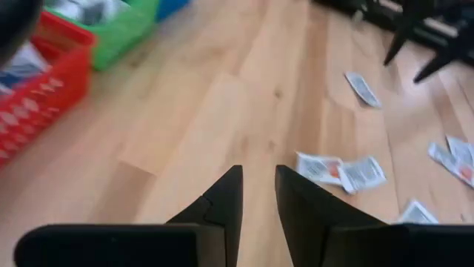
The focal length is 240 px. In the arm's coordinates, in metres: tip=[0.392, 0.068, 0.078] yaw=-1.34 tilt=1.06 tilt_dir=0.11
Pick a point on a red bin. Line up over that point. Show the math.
Red bin: pixel (38, 89)
Going straight down, the gripper lands at: (227, 236)
Offset right in the image ≈ -0.134 m
Offset up in the image ≈ 0.062 m
Image right, in the arm's axes = (cos(yaw), sin(yaw)) = (cos(-1.34), sin(-1.34)) = (0.229, -0.973)
Image up, in the arm's axes = (-sin(yaw), cos(yaw)) = (0.973, 0.229)
Move = offset right × image right + offset up × image up = -0.134 × (0.229, -0.973) + 0.062 × (0.973, 0.229) = (0.030, 0.145) m
New position = tip + move = (0.392, 0.068) + (0.030, 0.145) = (0.422, 0.213) m
Length of the move = √(0.030² + 0.145²) = 0.148 m
Lined up already (within 0.02 m)? 0.148 ≥ 0.02, so no
